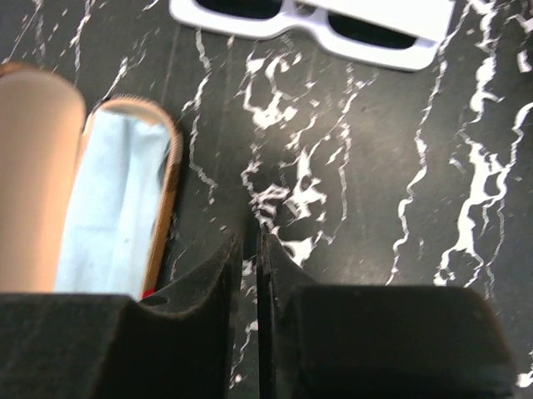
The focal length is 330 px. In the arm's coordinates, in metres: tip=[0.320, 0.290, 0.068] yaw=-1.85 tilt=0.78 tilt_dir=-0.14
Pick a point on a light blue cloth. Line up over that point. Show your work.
Light blue cloth: pixel (113, 204)
Going straight down, the gripper lands at: (262, 220)
Gap right in the picture ≈ -0.088 m
Gap up in the picture ≈ 0.010 m
Picture right, in the arm's axes = (cos(yaw), sin(yaw)) = (cos(-1.85), sin(-1.85)) = (-0.276, -0.961)
Picture up, in the arm's axes = (-sin(yaw), cos(yaw)) = (0.961, -0.276)
Move = gap right × picture right + gap up × picture up = -0.088 × (-0.276, -0.961) + 0.010 × (0.961, -0.276) = (0.034, 0.082) m
New position = tip + move = (0.320, 0.290) + (0.034, 0.082) = (0.354, 0.372) m
Distance to move = √(0.034² + 0.082²) = 0.089 m
Lined up before the move (within 0.02 m)? 0.089 ≥ 0.02, so no
